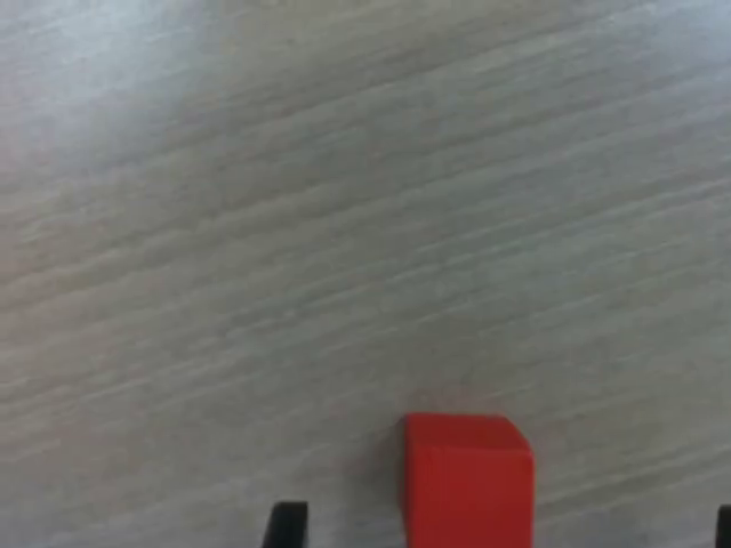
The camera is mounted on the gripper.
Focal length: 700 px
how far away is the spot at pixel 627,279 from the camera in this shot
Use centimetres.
about 16.4 centimetres
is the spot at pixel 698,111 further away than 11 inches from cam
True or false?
false
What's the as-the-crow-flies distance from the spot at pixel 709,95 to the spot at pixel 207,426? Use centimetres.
about 13.9 centimetres
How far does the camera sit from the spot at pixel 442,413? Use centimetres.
about 16.7 centimetres
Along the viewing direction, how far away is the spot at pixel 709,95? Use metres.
about 0.160 metres
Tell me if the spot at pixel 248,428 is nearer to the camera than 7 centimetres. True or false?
false
